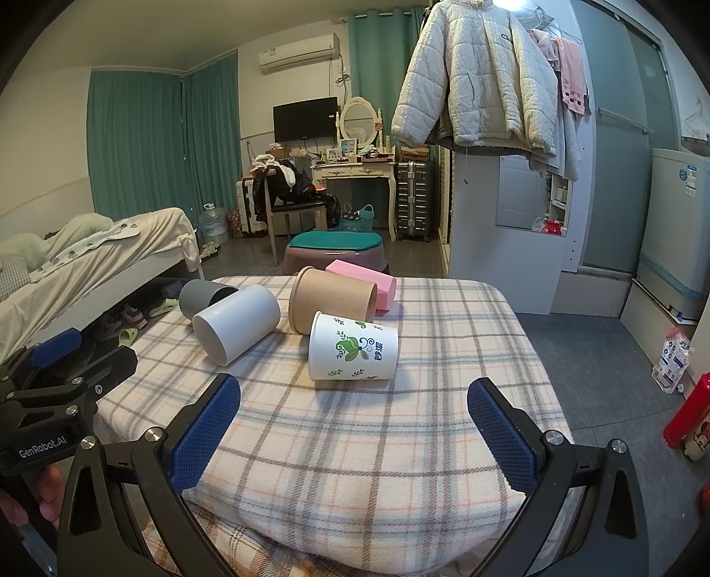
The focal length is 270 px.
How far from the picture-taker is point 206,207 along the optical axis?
2.607 metres

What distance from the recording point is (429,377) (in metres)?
0.274

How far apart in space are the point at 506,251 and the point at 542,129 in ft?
2.024

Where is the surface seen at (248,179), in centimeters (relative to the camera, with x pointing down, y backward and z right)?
(-123.1, -250.4, -110.8)

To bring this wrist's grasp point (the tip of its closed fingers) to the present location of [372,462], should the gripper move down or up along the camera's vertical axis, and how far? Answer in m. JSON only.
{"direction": "down", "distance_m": 0.096}

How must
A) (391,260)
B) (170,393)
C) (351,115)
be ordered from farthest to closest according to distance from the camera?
1. (351,115)
2. (391,260)
3. (170,393)

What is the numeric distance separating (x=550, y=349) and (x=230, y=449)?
4.196ft

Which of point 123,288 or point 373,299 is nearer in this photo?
point 373,299

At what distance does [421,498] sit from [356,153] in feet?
8.662

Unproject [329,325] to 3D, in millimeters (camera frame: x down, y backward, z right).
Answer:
(26, -256, -24)

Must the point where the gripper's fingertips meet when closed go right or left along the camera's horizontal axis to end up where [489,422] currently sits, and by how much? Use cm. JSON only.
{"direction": "right", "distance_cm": 4.7}

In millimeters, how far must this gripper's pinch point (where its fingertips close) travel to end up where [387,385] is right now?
154

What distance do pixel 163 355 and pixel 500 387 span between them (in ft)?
1.414

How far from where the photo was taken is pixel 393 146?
7.482 feet

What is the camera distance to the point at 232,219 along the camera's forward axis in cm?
278.7

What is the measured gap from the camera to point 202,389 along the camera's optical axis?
0.873ft

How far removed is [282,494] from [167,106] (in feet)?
13.499

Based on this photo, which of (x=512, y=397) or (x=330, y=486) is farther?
(x=512, y=397)

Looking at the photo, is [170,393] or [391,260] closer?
[170,393]

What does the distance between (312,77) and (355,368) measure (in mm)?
3094

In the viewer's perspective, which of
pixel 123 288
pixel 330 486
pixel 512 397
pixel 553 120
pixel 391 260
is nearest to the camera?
pixel 330 486

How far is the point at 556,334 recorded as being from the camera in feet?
3.527

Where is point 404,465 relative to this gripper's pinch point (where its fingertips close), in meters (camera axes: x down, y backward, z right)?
(0.097, -0.058, 0.039)

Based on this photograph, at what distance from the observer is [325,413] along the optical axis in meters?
0.241

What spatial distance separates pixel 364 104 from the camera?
2.155 metres

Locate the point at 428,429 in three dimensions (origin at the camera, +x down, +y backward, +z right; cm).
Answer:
(11.6, -21.6, 6.5)

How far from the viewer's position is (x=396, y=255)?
2.100 m
